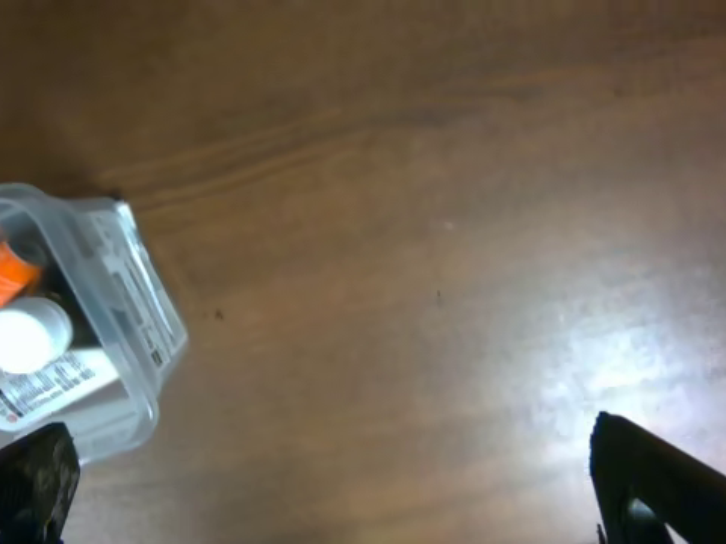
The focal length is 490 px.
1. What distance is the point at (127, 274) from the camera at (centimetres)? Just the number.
25.3
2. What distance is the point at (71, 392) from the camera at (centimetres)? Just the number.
28.6
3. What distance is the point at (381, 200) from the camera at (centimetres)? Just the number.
30.0
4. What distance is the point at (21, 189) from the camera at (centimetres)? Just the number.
19.6
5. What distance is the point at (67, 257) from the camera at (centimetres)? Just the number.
20.4
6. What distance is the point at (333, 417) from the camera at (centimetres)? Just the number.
33.2
